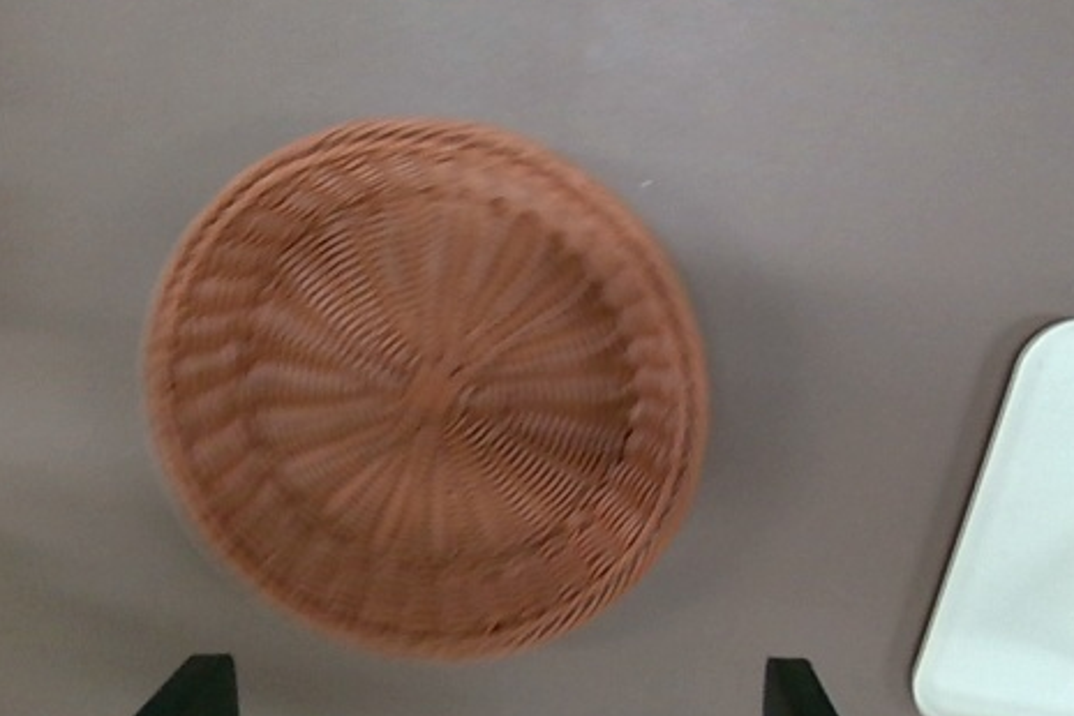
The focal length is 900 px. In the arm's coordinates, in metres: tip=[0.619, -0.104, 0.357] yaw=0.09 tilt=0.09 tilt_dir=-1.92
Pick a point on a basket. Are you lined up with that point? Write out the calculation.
Basket: pixel (426, 373)
Spot straight below the gripper: (573, 324)
Offset right in the picture ~ -0.084 m
Offset up in the picture ~ -0.029 m
Picture right, in the arm's axes = (cos(yaw), sin(yaw)) = (cos(0.09), sin(0.09)) = (0.996, 0.090)
Picture up, in the arm's axes = (-sin(yaw), cos(yaw)) = (-0.090, 0.996)
Move = offset right * picture right + offset up * picture up = -0.084 * (0.996, 0.090) + (-0.029) * (-0.090, 0.996) = (-0.081, -0.036) m
Goal = tip + move = (0.619, -0.104) + (-0.081, -0.036) = (0.538, -0.140) m
Length of the move = sqrt((-0.081)**2 + (-0.036)**2) = 0.089 m
Lined up (within 0.02 m)? 0.089 >= 0.02, so no
